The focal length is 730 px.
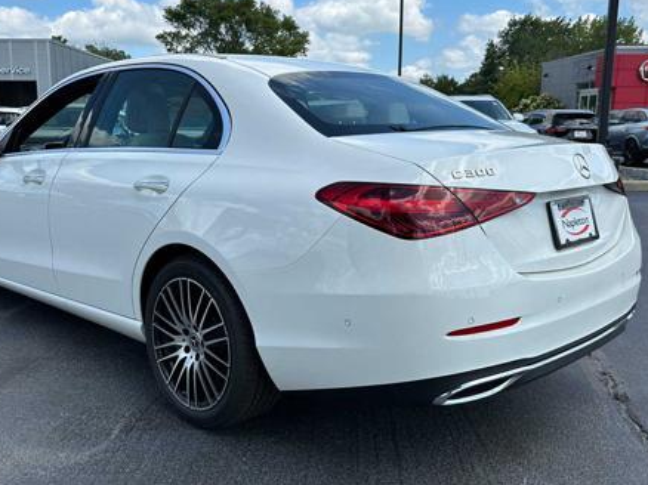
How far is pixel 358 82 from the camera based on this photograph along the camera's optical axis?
3.69 metres

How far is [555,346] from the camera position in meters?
2.79

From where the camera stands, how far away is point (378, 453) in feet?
10.1

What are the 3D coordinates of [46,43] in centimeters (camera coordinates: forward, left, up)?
(4920, 1899, 1363)

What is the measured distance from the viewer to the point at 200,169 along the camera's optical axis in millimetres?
3101

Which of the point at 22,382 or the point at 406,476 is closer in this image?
the point at 406,476

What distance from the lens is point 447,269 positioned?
2485 mm

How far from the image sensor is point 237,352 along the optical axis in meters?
2.91

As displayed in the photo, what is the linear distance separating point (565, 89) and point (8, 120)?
135 ft

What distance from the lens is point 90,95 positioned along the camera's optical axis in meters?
4.04

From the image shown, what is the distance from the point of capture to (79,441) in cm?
314

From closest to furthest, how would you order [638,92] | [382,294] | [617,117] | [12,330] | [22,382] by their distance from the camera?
[382,294]
[22,382]
[12,330]
[617,117]
[638,92]

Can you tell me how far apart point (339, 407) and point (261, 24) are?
4934 cm

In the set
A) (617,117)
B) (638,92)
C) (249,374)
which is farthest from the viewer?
(638,92)

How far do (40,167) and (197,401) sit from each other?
1754 mm

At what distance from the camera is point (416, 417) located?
3.45 m

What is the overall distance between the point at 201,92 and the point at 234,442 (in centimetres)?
159

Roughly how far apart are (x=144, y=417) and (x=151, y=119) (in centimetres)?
145

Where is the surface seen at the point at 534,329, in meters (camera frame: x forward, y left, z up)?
(2.69, -0.76, -0.31)

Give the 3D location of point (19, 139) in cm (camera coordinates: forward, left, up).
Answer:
(451, 191, 65)

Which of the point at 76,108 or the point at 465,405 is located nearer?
the point at 465,405

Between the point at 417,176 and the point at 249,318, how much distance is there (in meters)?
0.87

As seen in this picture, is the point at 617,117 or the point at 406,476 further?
the point at 617,117
